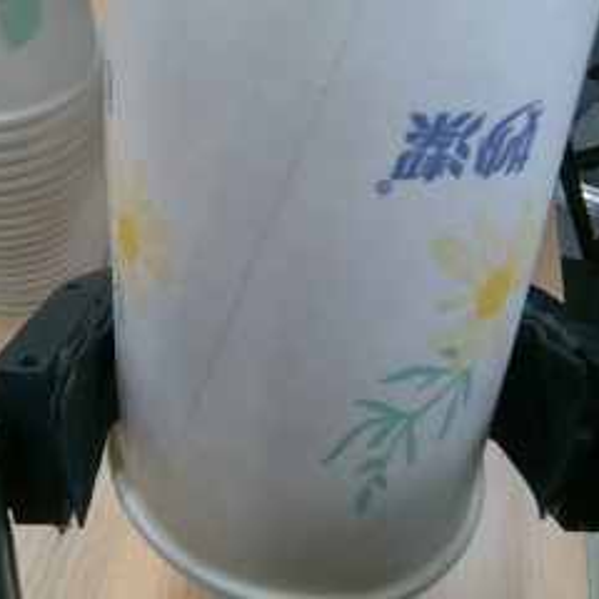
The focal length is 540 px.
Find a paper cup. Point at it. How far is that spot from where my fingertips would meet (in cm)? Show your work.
Where the fingertips would meet: at (283, 336), depth ≈ 11.4 cm
Paper cup: at (338, 131), depth ≈ 5.2 cm
Forward = object depth - fingertip depth = 5.2 - 11.4 = -6.2 cm
Right of the fingertips ≈ 0.0 cm
Down from the fingertips ≈ -2.4 cm
Total distance = √(forward² + right² + down²) = √((-6.2)² + 0.0² + (-2.4)²) = 6.6 cm
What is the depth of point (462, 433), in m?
0.07
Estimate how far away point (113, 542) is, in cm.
17.9
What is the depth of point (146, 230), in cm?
6.6
